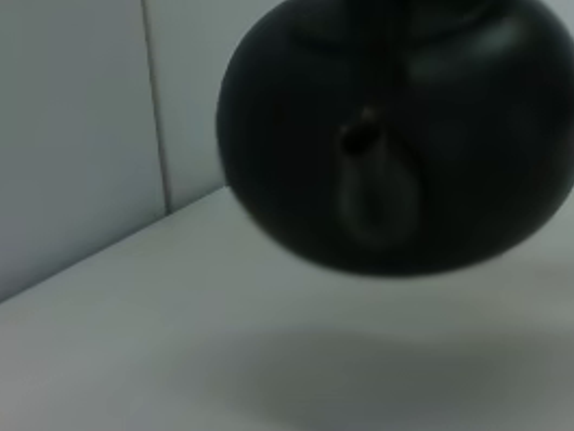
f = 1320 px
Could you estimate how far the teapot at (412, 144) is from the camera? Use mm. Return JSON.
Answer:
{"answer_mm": 396}
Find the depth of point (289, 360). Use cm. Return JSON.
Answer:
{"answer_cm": 52.8}
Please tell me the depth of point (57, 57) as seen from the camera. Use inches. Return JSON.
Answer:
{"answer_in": 24.7}
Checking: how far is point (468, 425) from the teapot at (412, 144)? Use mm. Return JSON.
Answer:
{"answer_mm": 120}
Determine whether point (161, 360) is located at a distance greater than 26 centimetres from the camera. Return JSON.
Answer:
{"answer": true}
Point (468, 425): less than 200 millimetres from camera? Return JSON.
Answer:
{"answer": false}
